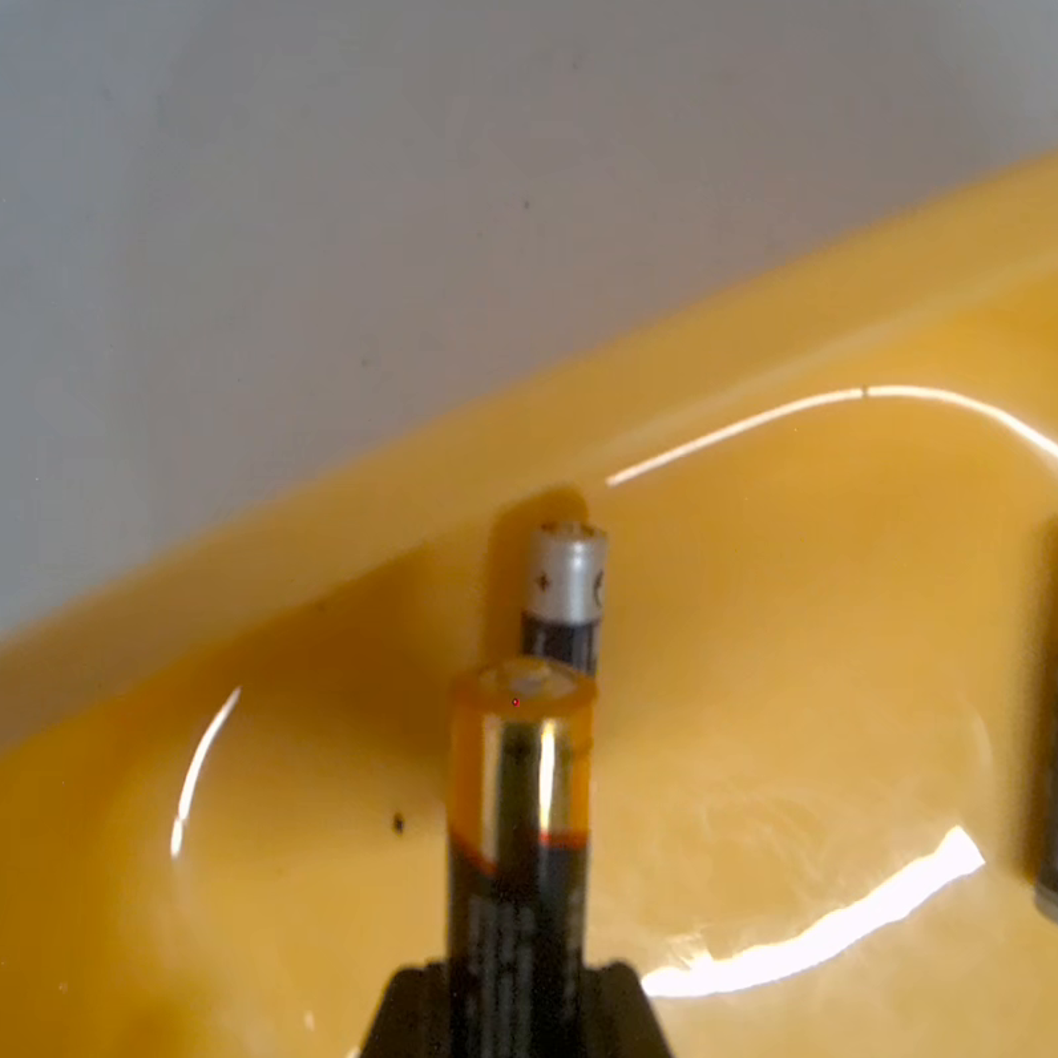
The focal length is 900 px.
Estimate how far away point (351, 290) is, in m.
0.112
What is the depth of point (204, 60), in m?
0.107
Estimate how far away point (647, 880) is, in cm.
12.2
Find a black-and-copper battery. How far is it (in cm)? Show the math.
Pixel: (525, 701)
Endpoints: (448, 932), (580, 937)
Apparent span = √((580 - 448)² + (937 - 932)²) = 132 px
Actual span ≈ 1.2 cm
Depth = focal length · actual span / apparent span = 900 · 1.2 / 132 = 8.2 cm
